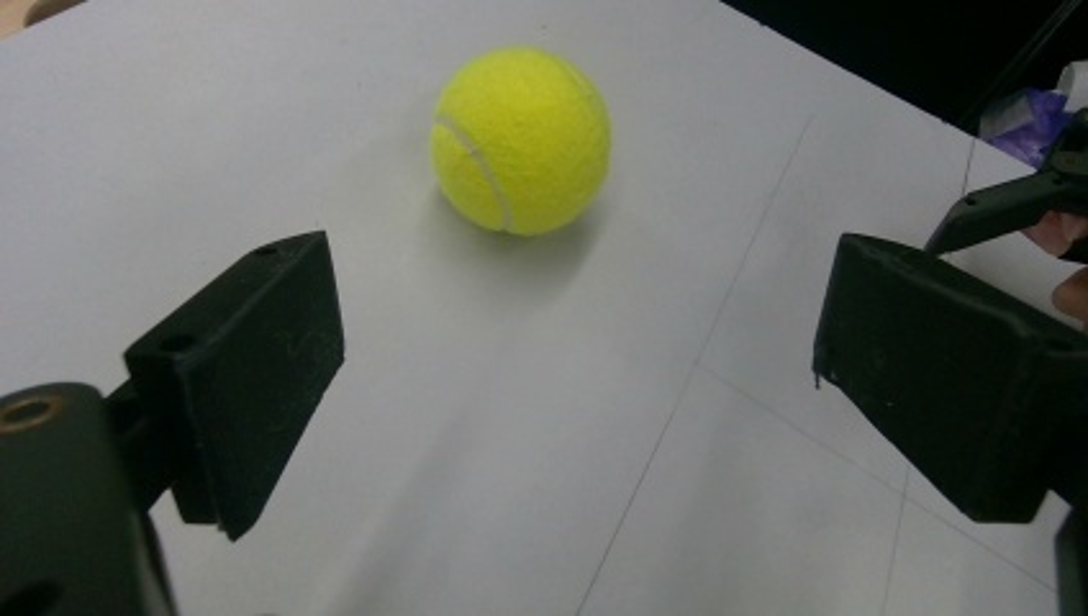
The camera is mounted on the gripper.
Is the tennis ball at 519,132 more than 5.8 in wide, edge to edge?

no

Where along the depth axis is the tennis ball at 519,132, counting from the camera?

About 7.0 in from the camera.

